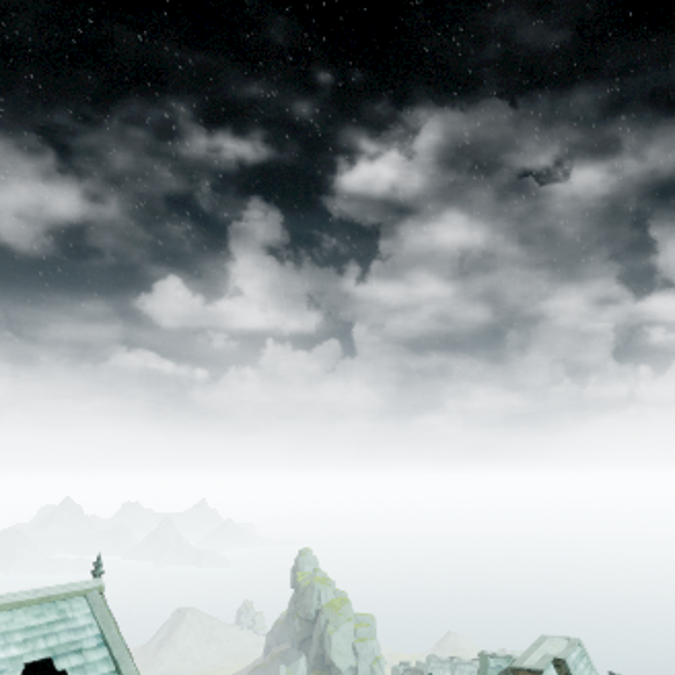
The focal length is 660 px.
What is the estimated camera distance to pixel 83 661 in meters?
29.3

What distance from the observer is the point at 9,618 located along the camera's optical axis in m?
28.5

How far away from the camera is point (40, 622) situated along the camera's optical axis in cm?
2929

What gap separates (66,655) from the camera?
28985 millimetres

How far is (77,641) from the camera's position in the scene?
97.7 ft

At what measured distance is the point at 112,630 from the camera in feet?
102

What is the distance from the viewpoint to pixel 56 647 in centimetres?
2896

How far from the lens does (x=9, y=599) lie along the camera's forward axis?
28.9 meters

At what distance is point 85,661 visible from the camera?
2933 cm

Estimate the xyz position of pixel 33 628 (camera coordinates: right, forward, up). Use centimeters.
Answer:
(-1135, 2889, -1152)
